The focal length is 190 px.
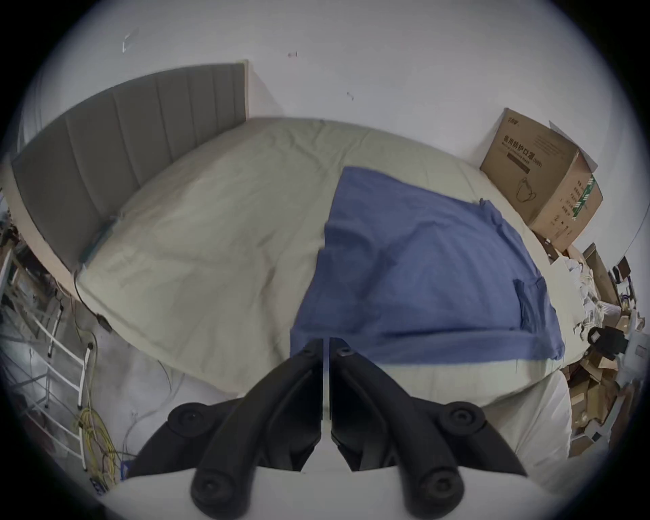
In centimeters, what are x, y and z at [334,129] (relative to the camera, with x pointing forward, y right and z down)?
(74.7, 4.2, -59.8)

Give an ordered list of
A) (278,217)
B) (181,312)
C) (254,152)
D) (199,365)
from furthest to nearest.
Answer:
1. (254,152)
2. (278,217)
3. (181,312)
4. (199,365)

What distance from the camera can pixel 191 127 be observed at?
0.493 m

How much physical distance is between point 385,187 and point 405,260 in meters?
0.229

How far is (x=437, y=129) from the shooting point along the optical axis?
82.2 cm

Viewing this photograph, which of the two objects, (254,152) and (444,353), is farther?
(254,152)

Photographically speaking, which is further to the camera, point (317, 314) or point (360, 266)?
point (360, 266)

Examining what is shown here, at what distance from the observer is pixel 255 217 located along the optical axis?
32.4cm

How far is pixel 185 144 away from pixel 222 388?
780 millimetres

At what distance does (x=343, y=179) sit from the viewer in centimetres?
43.7

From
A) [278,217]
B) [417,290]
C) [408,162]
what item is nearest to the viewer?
[417,290]

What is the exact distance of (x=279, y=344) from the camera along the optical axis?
202 mm

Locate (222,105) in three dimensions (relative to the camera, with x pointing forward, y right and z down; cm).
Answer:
(60.5, -47.0, -70.8)

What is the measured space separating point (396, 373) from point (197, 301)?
0.867ft

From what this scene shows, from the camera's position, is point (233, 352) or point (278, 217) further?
point (278, 217)

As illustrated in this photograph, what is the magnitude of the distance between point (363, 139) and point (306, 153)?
34.3cm

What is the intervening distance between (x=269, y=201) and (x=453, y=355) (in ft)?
1.318

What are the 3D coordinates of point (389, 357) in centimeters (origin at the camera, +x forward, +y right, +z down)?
(20.2, 7.6, 11.4)

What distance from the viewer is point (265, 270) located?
0.259m

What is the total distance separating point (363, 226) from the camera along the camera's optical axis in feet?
1.101

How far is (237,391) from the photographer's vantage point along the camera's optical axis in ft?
0.531

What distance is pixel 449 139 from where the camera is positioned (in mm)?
850

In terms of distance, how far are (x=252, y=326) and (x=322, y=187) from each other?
1.042 ft
